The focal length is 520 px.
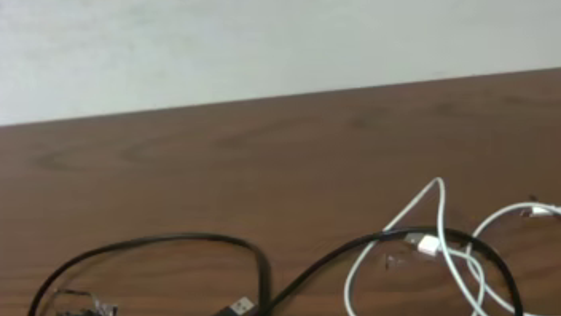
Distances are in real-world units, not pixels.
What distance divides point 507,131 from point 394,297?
0.234 metres

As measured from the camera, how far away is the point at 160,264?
0.391 m

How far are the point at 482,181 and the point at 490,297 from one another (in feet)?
0.431

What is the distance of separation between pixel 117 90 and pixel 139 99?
0.027 meters

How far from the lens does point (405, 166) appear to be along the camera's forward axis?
443 millimetres

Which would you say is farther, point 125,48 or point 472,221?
point 125,48

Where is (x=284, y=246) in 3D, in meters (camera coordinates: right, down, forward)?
(0.004, 0.065, 0.380)

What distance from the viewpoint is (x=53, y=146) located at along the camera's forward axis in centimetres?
60.4

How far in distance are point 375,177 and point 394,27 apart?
8.41 inches

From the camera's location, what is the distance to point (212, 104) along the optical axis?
0.634 meters

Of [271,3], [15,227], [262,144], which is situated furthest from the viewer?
[271,3]

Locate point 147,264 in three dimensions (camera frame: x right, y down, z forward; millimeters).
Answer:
(-95, 78, 393)

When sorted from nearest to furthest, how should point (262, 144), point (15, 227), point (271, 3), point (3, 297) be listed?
1. point (3, 297)
2. point (15, 227)
3. point (262, 144)
4. point (271, 3)

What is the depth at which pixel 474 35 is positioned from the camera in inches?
22.11

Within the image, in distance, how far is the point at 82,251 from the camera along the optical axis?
1.379 feet

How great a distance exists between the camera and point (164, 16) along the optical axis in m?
0.593

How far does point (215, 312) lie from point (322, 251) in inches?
3.30

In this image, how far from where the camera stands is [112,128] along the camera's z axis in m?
0.617

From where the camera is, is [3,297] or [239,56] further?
[239,56]

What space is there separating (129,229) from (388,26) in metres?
0.341

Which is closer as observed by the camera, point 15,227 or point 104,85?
point 15,227

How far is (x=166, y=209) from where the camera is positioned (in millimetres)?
451

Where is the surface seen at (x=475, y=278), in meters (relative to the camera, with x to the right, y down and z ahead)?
(0.124, 0.077, 0.314)
